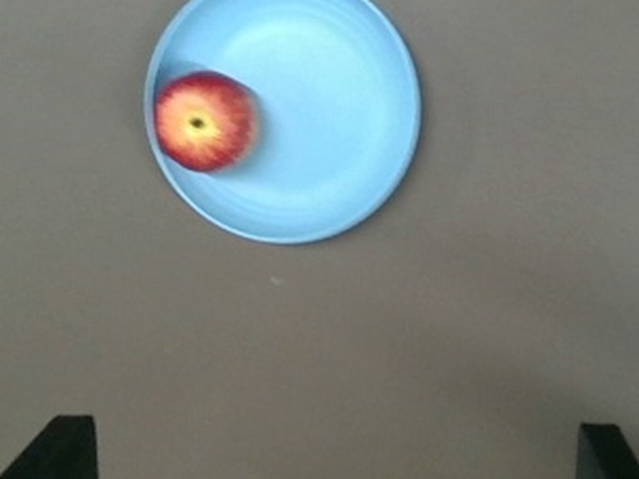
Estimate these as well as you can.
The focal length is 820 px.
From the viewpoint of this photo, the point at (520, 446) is 64 cm away.
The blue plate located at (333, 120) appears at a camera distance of 60 cm.
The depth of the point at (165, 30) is 61 cm.
